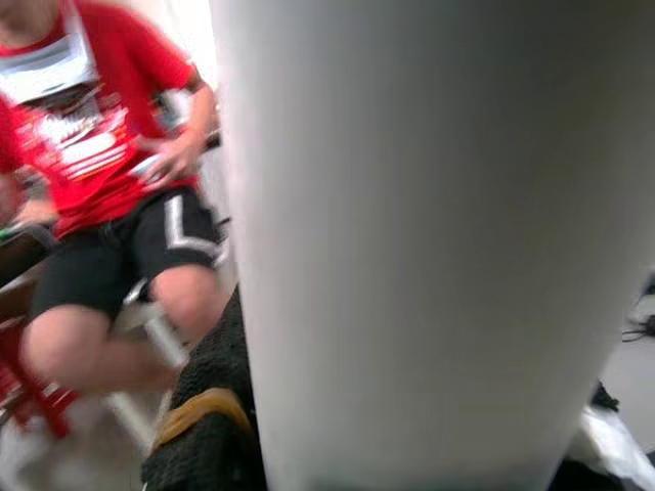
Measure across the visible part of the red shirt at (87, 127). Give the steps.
Real size ≈ 42.0 cm
Endpoints: (47, 181), (159, 33)
Size in the image = sqrt((159 - 47)^2 + (181 - 33)^2) = 186 px
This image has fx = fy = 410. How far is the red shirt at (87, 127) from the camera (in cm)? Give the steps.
Depth = focal length * real size / size in the image = 410 * 42.0 / 186 = 92.6 cm
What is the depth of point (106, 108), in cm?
90.9
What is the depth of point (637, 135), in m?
0.042
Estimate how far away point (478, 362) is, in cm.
5.4
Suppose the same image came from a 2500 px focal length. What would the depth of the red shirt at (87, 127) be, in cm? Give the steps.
Depth = focal length * real size / size in the image = 2500 * 42.0 / 186 = 564.5 cm
